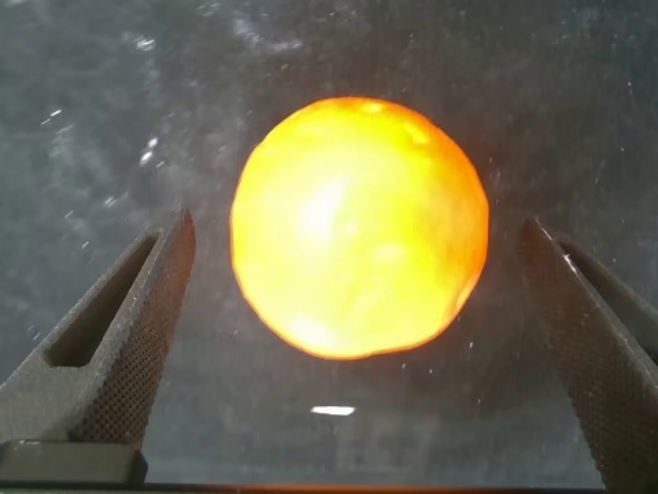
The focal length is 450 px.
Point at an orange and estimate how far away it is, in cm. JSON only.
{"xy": [359, 212], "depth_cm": 9.7}
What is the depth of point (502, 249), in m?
0.174
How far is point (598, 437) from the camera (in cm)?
8.9
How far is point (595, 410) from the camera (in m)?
0.091
